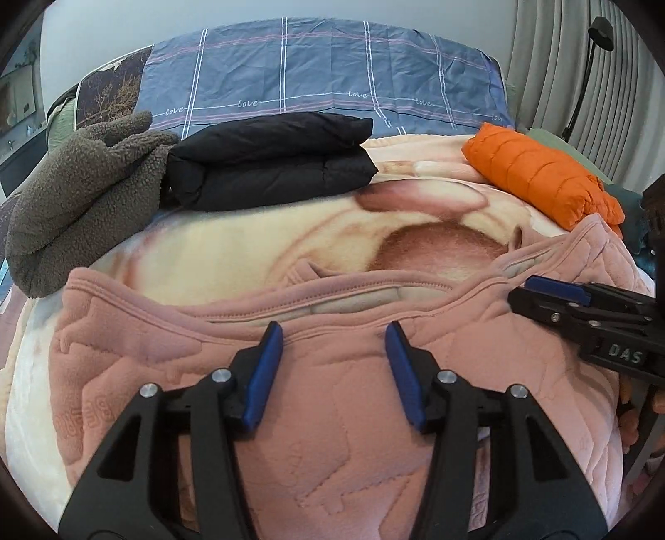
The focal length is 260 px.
<question>does the camera sit more than 5 inches from the spot at (392, 261)
Yes or no?</question>
<answer>Yes.</answer>
<question>Can you tell me whether the spot at (181, 327) or the spot at (169, 123) is closer to the camera? Use a full sentence.</question>
<answer>For the spot at (181, 327) versus the spot at (169, 123), closer to the camera is the spot at (181, 327).</answer>
<question>What distance separates the spot at (358, 413) from the spot at (181, 327)? Use a full sentence.</question>
<answer>The actual distance between the spot at (358, 413) and the spot at (181, 327) is close to 3.9 inches.</answer>
<question>The spot at (484, 82) is it farther from camera than the spot at (358, 413)? Yes or no?</question>
<answer>Yes.</answer>
<question>In this picture, how far from the camera is the spot at (365, 76)? Use a full sentence.</question>
<answer>In camera coordinates, the spot at (365, 76) has a depth of 28.1 inches.</answer>
